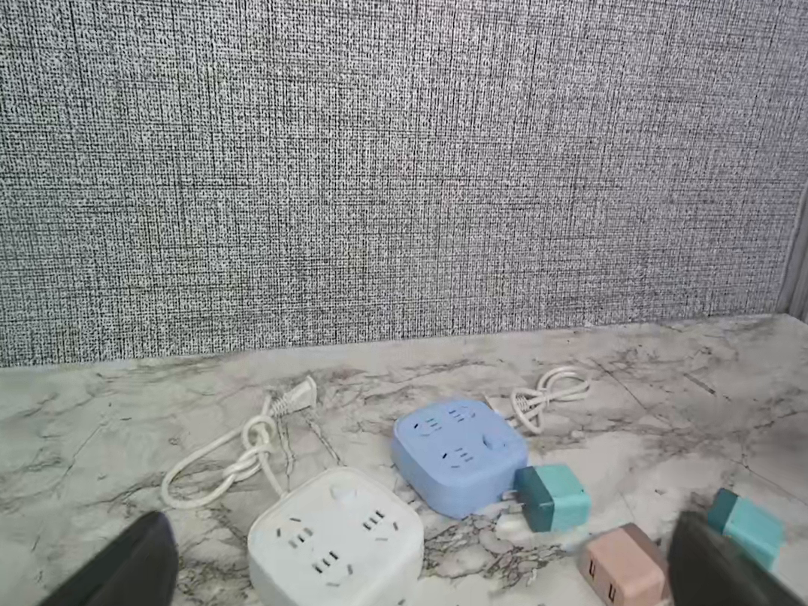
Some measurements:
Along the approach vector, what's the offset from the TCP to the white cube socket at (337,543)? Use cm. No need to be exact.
15 cm
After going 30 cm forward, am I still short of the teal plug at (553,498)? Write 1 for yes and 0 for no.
0
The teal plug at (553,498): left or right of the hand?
right
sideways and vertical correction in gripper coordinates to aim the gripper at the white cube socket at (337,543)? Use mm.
left 49 mm, then down 217 mm
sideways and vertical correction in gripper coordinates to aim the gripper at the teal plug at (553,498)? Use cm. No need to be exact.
right 10 cm, then down 23 cm
